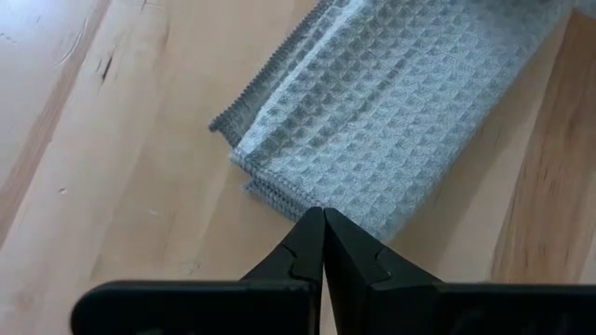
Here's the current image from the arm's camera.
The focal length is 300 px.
[request] 40 centimetres: is the spot at (524,162) farther than that from the camera? Format: JSON
[reply] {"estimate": false}
[request] 20 centimetres: is the spot at (178,193) farther than that from the camera? Format: JSON
[reply] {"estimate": false}
[request] 7 centimetres: is the spot at (291,72) farther than that from the camera? Format: JSON
[reply] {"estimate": true}
[request] 10 centimetres: is the spot at (85,95) farther than that from the camera? Format: JSON
[reply] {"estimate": true}
[request] 7 centimetres: is the spot at (382,113) farther than that from the camera? Format: JSON
[reply] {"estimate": true}
[request] 40 centimetres: is the spot at (271,31) farther than that from the camera? Format: JSON
[reply] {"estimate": false}
[request] Tell me the distance between the camera and the spot at (151,107). Give it in centimetres. Format: JSON
[reply] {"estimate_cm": 15.3}
[request] In the actual world, the spot at (85,95) is how far from the spot at (382,113), in centimetres? Format: JSON
[reply] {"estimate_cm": 15.1}
